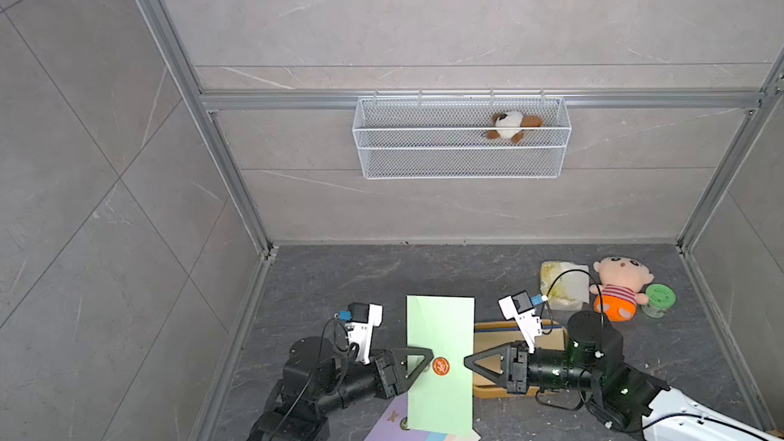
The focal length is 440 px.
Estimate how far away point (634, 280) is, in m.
1.048
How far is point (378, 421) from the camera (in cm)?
90.8
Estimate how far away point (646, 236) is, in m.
1.272
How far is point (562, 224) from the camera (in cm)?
123.8
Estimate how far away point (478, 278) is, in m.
1.154
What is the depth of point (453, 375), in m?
0.696
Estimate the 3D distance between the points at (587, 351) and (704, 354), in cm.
60.3
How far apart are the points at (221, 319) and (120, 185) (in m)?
0.402
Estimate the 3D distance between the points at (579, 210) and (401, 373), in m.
0.760
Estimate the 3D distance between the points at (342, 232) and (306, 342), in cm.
68.9
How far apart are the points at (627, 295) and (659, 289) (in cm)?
9.3
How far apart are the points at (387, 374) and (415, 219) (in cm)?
63.3
